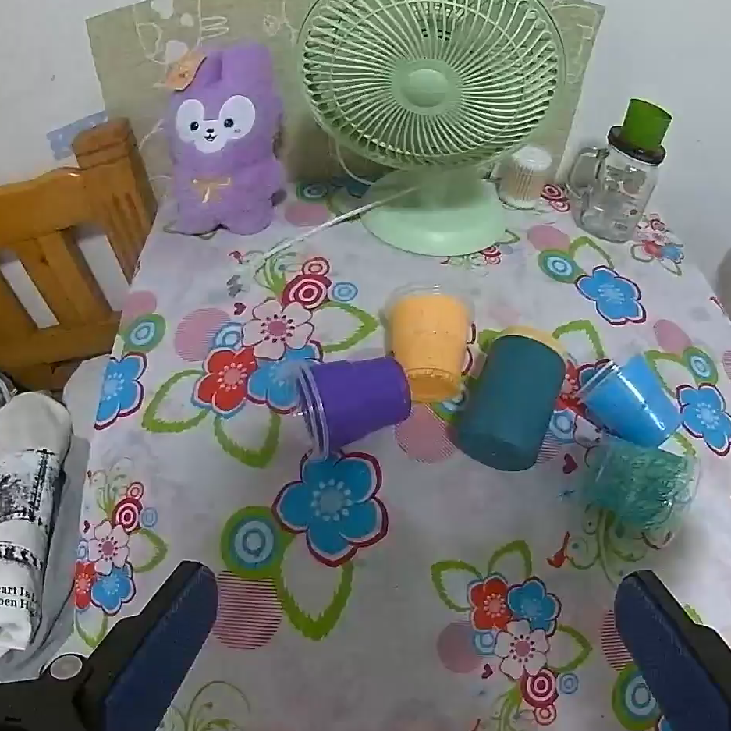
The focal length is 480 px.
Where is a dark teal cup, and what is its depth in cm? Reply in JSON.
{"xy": [509, 404], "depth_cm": 35.1}
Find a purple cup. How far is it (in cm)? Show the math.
Location: (357, 402)
Opposite edges: (340, 360), (371, 433)
Span in the image = sqrt((371 - 340)^2 + (433 - 360)^2) = 79 px
True span ≈ 5.8 cm
Distance = focal length * true span / span in the image = 480 * 5.8 / 79 = 35.2 cm
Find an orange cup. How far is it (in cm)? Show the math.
Location: (430, 345)
Opposite edges: (429, 292), (429, 404)
Span in the image = 404 - 292 = 112 px
True span ≈ 9.1 cm
Distance = focal length * true span / span in the image = 480 * 9.1 / 112 = 39.0 cm
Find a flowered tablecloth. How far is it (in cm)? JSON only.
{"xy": [424, 704], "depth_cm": 28.8}
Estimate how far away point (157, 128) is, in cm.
44.2
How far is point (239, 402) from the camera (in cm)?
39.4
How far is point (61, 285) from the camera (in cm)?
56.2
